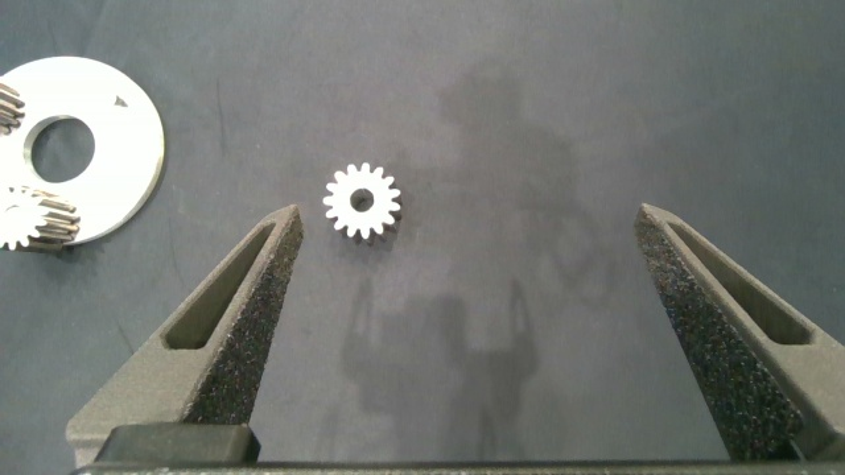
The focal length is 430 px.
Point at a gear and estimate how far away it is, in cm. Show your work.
Pixel: (362, 202)
Edges: (343, 232), (383, 171)
Size in pixels = sqrt((383 - 343)**2 + (232 - 171)**2) = 73 px
Physical size ~ 4.8 cm
Distance from the camera = focal length * physical size / size in pixels = 430 * 4.8 / 73 = 28.3 cm
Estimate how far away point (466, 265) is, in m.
0.305
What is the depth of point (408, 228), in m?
0.308
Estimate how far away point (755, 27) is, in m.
0.334
